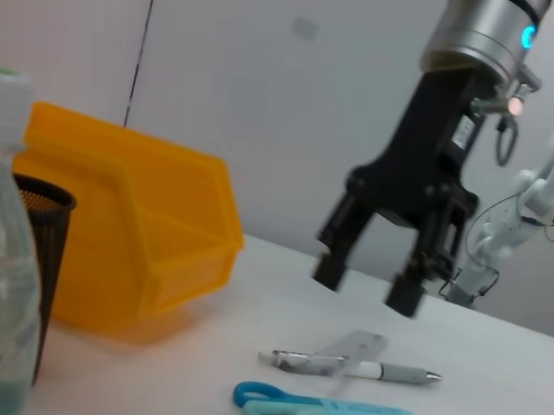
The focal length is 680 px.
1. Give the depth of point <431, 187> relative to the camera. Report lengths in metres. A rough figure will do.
I'd say 0.42 metres.
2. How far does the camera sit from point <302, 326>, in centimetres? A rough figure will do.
Approximately 58 centimetres.
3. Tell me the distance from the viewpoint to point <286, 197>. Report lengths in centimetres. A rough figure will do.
Roughly 86 centimetres from the viewpoint.
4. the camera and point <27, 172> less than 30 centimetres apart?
no
